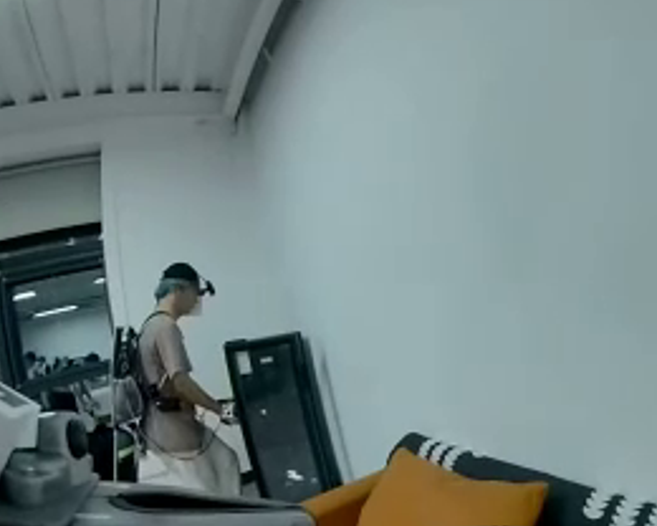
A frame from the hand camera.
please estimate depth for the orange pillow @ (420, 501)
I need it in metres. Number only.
0.76
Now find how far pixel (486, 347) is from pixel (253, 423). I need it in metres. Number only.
1.53
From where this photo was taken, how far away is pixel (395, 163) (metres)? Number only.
1.18
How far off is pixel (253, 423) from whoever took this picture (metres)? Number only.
2.00
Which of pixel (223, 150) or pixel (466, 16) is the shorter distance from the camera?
pixel (466, 16)
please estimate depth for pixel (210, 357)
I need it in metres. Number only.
2.84
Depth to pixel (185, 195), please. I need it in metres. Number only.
3.09
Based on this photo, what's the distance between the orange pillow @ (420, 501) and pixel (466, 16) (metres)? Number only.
1.17
